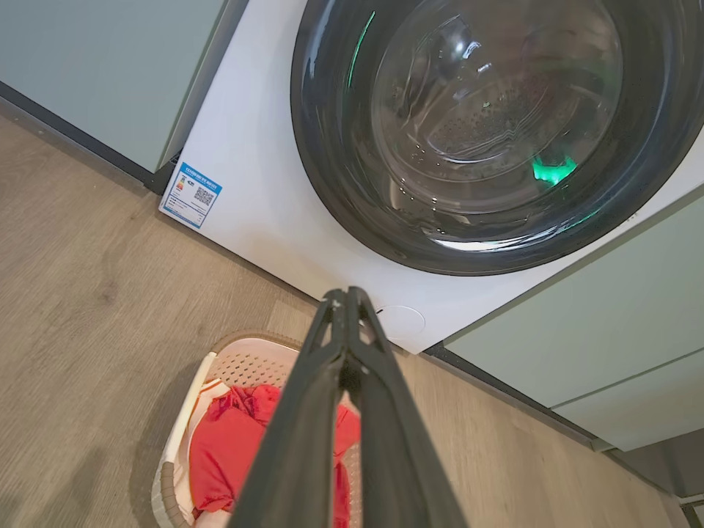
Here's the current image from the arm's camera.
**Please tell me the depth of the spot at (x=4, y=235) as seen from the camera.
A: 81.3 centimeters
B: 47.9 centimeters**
B

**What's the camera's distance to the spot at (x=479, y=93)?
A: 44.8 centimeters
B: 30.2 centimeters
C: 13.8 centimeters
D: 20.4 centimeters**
A

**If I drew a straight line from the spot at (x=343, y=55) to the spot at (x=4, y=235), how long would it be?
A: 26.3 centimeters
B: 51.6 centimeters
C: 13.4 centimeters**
B

